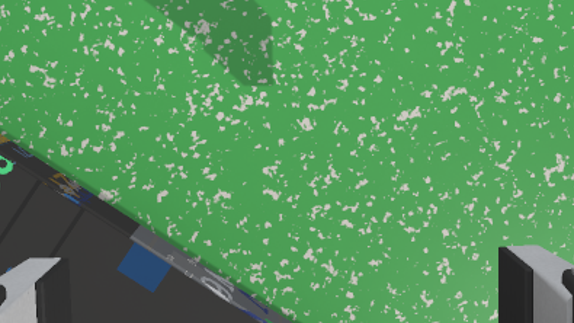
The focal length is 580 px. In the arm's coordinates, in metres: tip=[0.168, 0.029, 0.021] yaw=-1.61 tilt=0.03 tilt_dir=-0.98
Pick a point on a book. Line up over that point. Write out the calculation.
Book: pixel (122, 282)
Where the gripper would land: (279, 220)
Error right in the image: about -0.054 m
Error up in the image: about -0.016 m
Image right, in the arm's axes = (cos(yaw), sin(yaw)) = (cos(-1.61), sin(-1.61)) = (-0.039, -0.999)
Image up, in the arm's axes = (-sin(yaw), cos(yaw)) = (0.999, -0.039)
Move = error right * image right + error up * image up = -0.054 * (-0.039, -0.999) + (-0.016) * (0.999, -0.039) = (-0.014, 0.055) m
New position = tip + move = (0.168, 0.029) + (-0.014, 0.055) = (0.154, 0.084) m
Length of the move = sqrt((-0.014)^2 + 0.055^2) = 0.057 m
Lined up before the move (within 0.02 m)? 0.057 >= 0.02, so no
